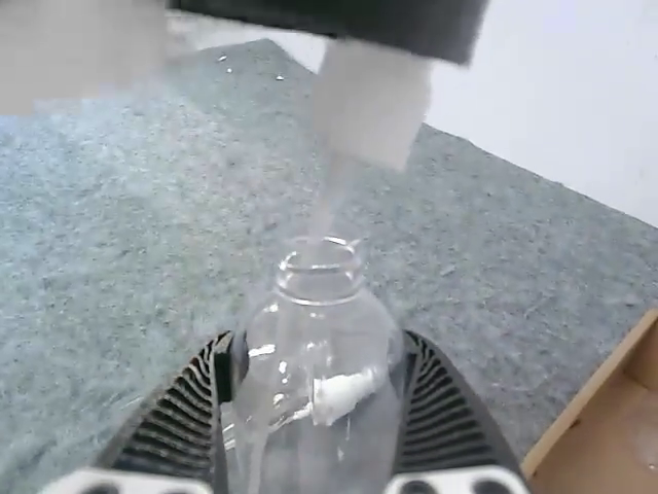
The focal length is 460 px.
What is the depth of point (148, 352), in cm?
26.1
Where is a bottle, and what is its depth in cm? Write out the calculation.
Pixel: (319, 359)
Endpoints: (232, 364), (405, 364)
Size in the image = 405 - 232 = 173 px
True size ≈ 4.2 cm
Depth = focal length * true size / size in the image = 460 * 4.2 / 173 = 11.2 cm
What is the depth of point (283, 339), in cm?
11.6
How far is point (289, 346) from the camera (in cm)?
11.5
